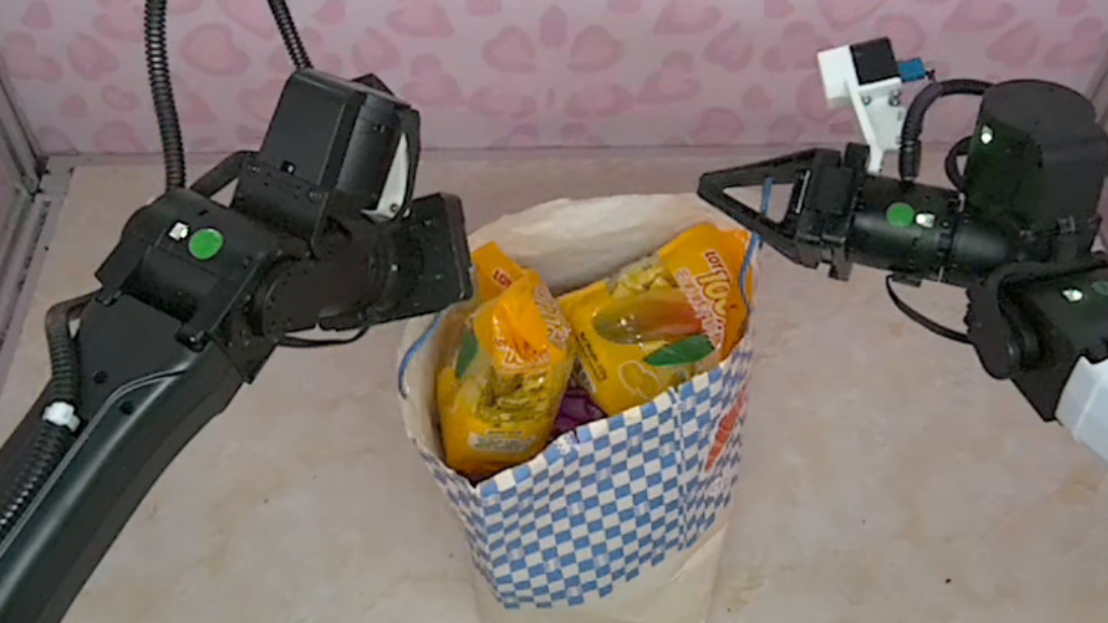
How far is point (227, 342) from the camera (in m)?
0.478
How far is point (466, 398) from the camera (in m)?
0.803
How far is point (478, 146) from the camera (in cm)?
126.6
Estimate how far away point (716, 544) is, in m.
0.866
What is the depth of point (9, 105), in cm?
117.9
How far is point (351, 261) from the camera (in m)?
0.574
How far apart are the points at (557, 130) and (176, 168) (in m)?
0.739
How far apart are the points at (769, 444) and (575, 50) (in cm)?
45.0
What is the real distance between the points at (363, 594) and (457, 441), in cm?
20.1
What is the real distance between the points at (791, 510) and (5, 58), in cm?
90.1
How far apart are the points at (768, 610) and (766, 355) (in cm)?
25.1
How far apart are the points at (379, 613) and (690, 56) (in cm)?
64.7
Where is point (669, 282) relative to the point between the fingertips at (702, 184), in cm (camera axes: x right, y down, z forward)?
0.1, 6.7, 14.1
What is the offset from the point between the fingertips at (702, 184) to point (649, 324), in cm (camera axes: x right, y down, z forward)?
-1.8, 10.0, 12.2
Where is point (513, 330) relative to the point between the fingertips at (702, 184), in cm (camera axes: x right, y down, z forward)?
-12.3, 9.8, 3.2
